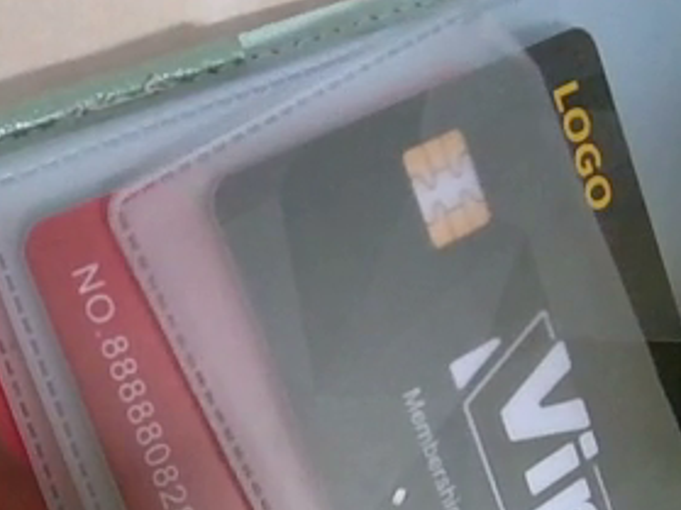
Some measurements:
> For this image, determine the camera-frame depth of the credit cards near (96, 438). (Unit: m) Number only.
0.087
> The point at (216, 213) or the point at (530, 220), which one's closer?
point at (216, 213)
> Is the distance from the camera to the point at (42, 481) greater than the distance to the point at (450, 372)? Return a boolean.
False
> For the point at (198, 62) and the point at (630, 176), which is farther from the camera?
point at (630, 176)
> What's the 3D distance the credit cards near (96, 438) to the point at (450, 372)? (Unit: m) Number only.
0.040
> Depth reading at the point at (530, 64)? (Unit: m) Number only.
0.117
